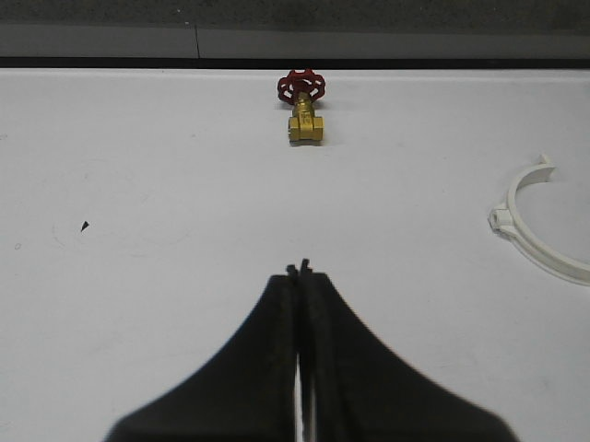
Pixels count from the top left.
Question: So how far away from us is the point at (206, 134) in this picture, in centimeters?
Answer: 46.5 centimeters

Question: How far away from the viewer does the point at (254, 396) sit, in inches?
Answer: 2.6 inches

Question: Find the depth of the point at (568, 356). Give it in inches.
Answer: 13.0 inches

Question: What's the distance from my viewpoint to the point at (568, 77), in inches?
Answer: 22.2 inches

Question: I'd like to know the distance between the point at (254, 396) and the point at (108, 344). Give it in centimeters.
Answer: 29.4 centimeters

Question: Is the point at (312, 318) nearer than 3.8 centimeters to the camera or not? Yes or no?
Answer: no

